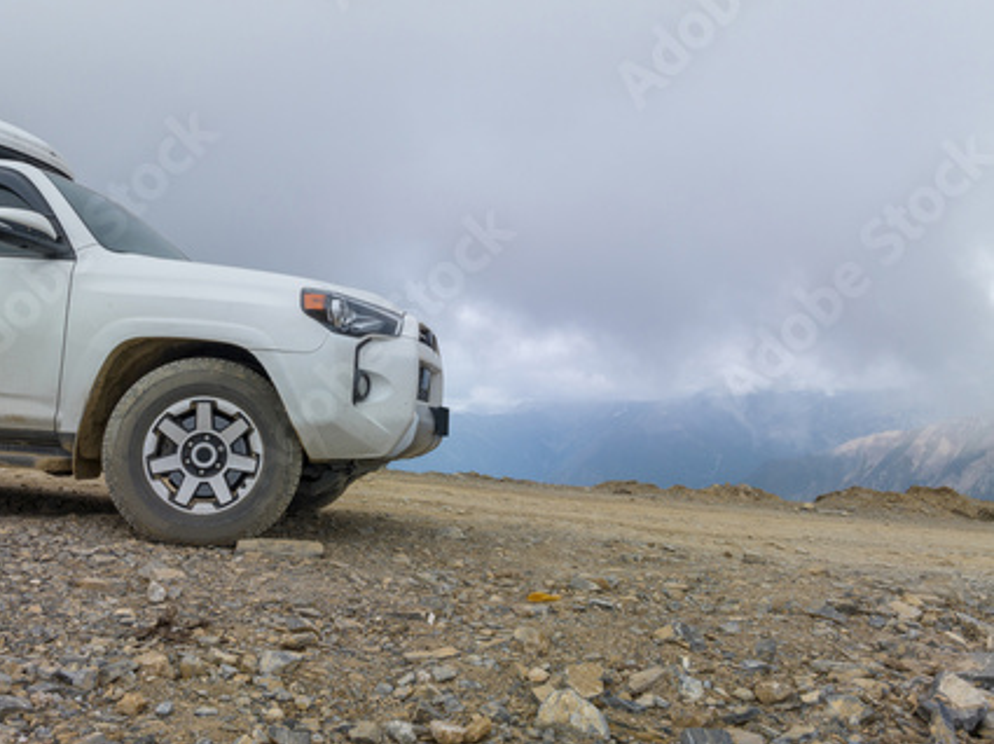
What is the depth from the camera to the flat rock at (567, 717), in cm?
212.7
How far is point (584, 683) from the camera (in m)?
2.377
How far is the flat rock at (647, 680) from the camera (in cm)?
239.6
